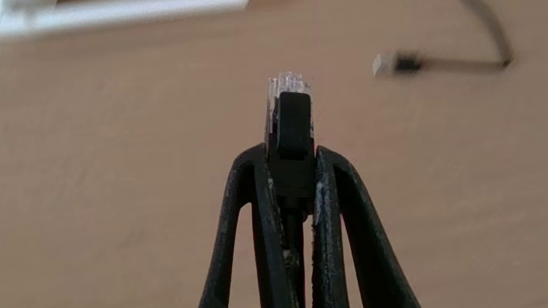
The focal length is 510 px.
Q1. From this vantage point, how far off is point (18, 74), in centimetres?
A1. Approximately 34.8 centimetres.

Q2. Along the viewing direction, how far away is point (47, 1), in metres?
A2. Roughly 0.362 metres.

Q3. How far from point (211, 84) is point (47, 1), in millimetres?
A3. ~135 millimetres

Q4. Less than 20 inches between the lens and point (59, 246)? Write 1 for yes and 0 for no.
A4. 1

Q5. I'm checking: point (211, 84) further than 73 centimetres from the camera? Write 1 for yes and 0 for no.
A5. 0

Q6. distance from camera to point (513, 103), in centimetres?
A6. It's roughly 39.3 centimetres from the lens.

